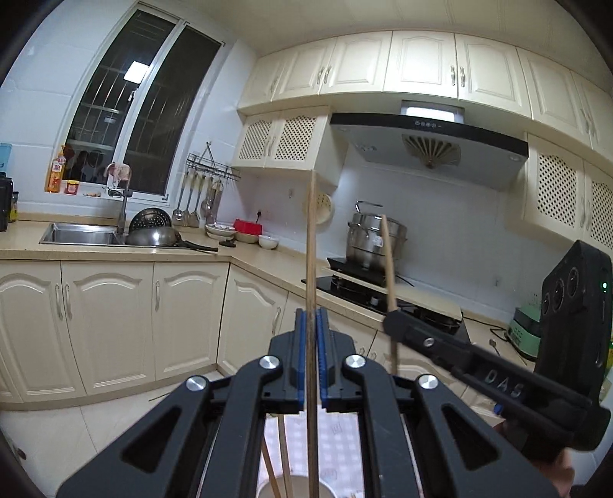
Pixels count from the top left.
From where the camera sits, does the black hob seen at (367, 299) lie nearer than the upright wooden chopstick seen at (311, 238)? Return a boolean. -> False
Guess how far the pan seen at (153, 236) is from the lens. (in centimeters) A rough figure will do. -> About 95 centimeters
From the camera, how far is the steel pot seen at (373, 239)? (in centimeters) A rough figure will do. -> About 101 centimeters
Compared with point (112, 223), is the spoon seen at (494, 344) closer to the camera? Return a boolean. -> True
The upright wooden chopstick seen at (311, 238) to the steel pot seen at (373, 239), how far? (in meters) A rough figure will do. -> About 0.91 meters
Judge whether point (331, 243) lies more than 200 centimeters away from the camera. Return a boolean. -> False
